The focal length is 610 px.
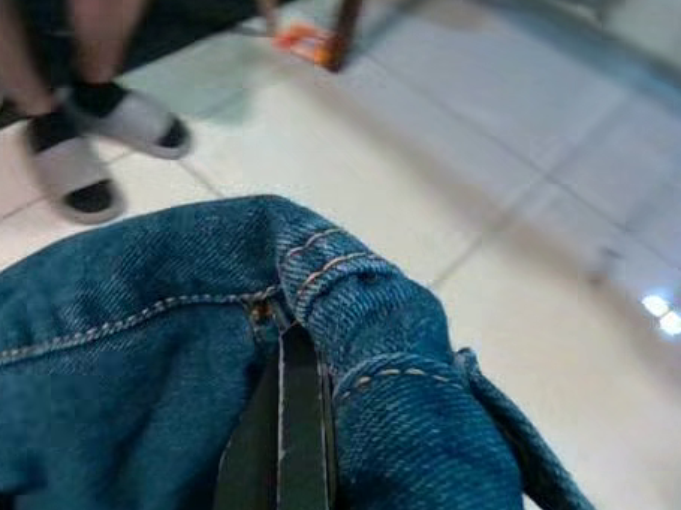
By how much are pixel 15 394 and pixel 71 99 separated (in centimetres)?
101.0

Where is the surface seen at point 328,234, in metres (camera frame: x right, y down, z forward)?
(-0.002, -0.004, 0.119)

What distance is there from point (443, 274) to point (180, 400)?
948 millimetres

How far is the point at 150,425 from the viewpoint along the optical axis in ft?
0.466

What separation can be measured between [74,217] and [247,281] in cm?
92.1

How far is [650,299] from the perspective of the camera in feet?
3.633

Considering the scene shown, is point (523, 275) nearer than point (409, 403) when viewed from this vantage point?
No

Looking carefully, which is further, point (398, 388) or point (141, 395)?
point (141, 395)

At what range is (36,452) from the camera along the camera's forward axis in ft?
0.466

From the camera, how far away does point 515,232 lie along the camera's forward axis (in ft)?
3.729

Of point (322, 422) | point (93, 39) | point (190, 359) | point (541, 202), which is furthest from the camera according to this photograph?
point (541, 202)

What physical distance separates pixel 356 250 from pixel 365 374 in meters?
0.032

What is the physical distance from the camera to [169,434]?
0.133 metres

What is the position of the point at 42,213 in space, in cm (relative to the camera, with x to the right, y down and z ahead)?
(-48.2, -6.8, 96.4)

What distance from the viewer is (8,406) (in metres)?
0.139

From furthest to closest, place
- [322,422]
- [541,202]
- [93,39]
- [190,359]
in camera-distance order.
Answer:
[541,202]
[93,39]
[190,359]
[322,422]

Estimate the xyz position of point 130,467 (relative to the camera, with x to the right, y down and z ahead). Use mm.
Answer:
(-50, 51, 144)

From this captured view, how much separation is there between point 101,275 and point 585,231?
1150 mm

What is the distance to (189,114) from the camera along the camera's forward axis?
45.27 inches

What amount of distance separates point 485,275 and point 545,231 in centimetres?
17.1

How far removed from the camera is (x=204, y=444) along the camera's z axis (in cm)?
12.7

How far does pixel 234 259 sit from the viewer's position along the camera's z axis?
125 millimetres

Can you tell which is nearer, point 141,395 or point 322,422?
point 322,422
